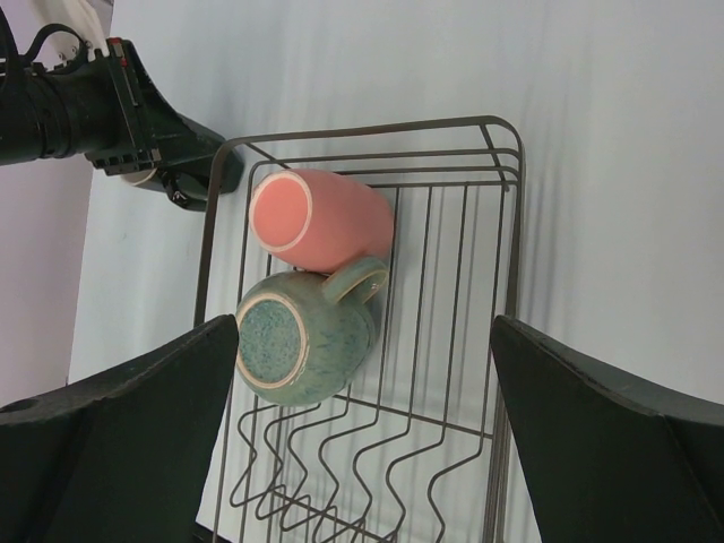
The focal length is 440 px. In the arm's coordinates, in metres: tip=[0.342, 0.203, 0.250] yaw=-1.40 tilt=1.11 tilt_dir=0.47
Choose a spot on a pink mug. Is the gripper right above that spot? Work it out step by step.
Pink mug: pixel (322, 220)
Spot straight below the gripper: (518, 330)
Error right in the image ≈ -0.098 m
Error up in the image ≈ 0.075 m
Image right, in the arm's axes = (cos(yaw), sin(yaw)) = (cos(-1.40), sin(-1.40)) = (0.170, -0.985)
Image up, in the arm's axes = (-sin(yaw), cos(yaw)) = (0.985, 0.170)
Move = error right × image right + error up × image up = -0.098 × (0.170, -0.985) + 0.075 × (0.985, 0.170) = (0.057, 0.109) m
Target = tip + move = (0.342, 0.203) + (0.057, 0.109) = (0.399, 0.312) m
Distance to move = √(0.057² + 0.109²) = 0.123 m
Lined up (within 0.02 m)? 0.123 ≥ 0.02, so no
